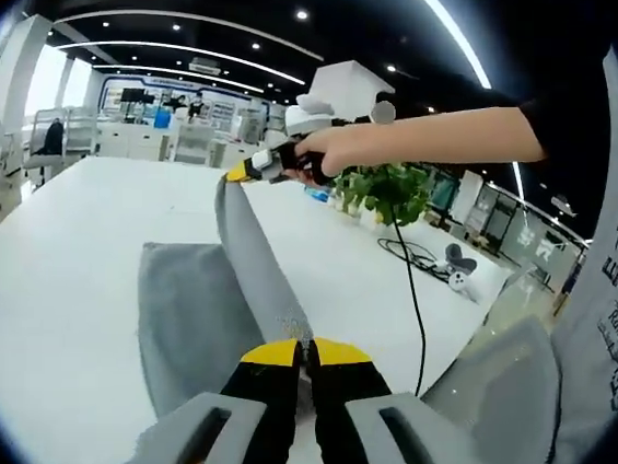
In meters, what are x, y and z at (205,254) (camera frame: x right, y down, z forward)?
(-0.188, 0.040, 0.389)

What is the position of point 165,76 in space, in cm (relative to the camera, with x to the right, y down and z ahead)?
(-384.7, -414.9, 422.1)

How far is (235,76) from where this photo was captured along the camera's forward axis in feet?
16.54

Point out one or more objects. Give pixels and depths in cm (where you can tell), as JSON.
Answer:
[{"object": "white table", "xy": [61, 265]}, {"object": "black cable", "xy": [412, 287]}, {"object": "grey towel", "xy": [193, 319], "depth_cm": 25.0}, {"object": "controller", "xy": [461, 266], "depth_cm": 74.6}, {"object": "potted plant", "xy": [395, 187], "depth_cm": 79.5}]

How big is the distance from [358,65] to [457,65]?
1.64 meters

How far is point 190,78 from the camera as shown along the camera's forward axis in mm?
4605

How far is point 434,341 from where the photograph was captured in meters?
0.35

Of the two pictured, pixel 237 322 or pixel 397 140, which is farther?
pixel 237 322

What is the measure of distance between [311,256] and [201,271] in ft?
0.86

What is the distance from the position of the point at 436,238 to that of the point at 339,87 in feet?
10.25

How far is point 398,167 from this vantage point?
32.31 inches

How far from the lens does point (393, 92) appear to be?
3.49 m

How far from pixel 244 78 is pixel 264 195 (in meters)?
6.12

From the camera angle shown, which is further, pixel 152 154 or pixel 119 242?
pixel 152 154

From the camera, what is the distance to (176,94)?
179.58 inches

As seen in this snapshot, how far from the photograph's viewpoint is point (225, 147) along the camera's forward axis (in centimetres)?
258.9

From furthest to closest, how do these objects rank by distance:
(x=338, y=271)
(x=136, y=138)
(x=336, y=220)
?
(x=136, y=138)
(x=336, y=220)
(x=338, y=271)

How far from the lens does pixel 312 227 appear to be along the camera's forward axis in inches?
28.26
